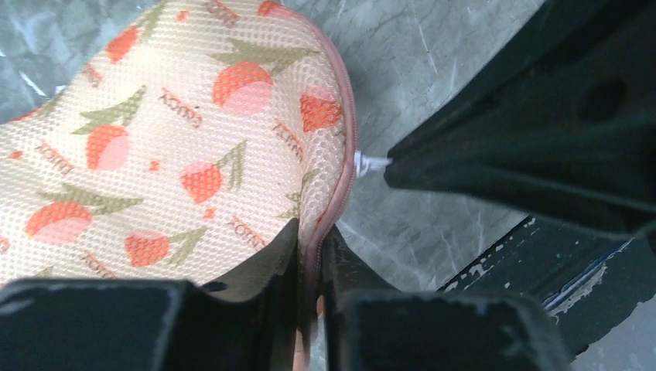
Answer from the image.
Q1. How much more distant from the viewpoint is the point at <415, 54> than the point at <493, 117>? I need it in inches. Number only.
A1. 4.7

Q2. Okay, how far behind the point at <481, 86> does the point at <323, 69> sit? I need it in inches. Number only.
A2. 1.5

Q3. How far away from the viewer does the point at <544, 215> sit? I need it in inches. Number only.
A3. 4.3

